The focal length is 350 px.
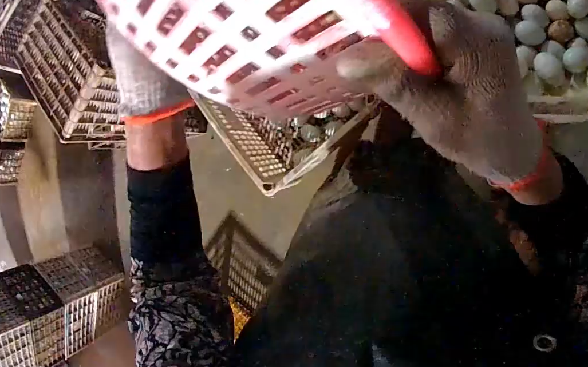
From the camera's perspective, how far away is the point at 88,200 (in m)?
1.63

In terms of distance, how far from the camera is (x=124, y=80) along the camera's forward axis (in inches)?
9.30

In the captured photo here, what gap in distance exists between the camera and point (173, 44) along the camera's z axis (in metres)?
0.16

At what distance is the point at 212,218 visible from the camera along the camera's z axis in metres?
1.50

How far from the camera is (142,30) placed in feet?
0.50

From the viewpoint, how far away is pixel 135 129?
0.864 feet

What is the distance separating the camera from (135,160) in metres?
0.28
